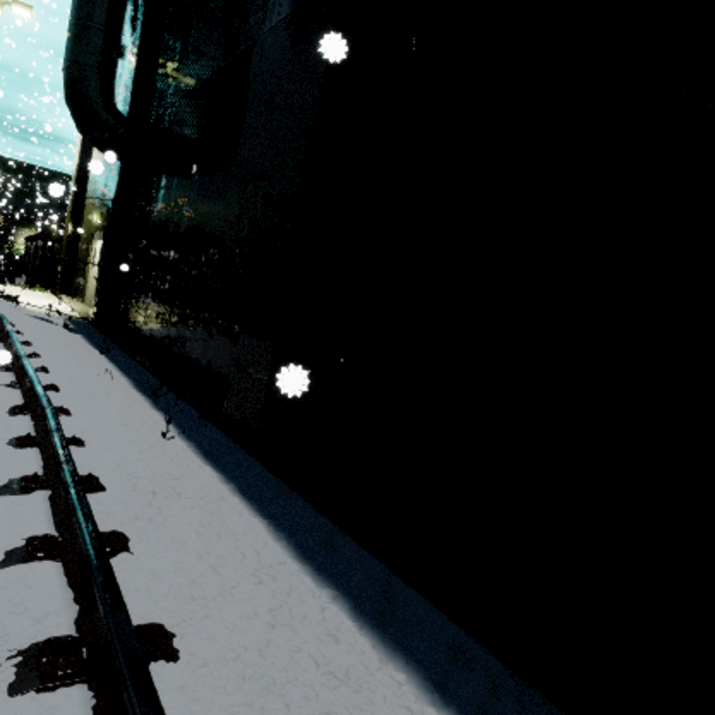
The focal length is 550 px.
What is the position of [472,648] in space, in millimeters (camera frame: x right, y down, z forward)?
(567, 1453, 2687)

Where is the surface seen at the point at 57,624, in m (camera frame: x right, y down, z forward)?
(-1.15, 1.02, 2.05)

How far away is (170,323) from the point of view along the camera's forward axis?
9.81 metres

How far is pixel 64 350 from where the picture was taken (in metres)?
8.15

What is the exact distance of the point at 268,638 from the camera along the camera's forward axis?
226 centimetres

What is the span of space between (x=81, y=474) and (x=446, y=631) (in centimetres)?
248

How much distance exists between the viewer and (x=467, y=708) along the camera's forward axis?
2240 millimetres

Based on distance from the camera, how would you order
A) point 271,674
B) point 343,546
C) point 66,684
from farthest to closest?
point 343,546
point 271,674
point 66,684

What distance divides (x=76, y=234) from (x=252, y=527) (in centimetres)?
2168

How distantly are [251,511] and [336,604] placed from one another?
3.88 ft

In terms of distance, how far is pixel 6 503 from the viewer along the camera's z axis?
3.00m

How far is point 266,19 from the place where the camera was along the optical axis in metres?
7.66

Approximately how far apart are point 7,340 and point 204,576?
257 inches

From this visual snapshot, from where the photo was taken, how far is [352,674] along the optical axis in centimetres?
223

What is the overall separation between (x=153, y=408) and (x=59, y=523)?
351 centimetres

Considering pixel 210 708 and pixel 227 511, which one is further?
pixel 227 511

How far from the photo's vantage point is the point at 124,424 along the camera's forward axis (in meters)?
5.02

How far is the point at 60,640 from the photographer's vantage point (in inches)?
73.1

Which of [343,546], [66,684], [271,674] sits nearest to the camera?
[66,684]

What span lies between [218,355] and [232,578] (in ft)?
17.1

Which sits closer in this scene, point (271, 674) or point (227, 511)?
point (271, 674)

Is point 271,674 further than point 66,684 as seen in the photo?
Yes

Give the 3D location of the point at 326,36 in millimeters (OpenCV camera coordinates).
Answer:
(-151, -1525, 2667)
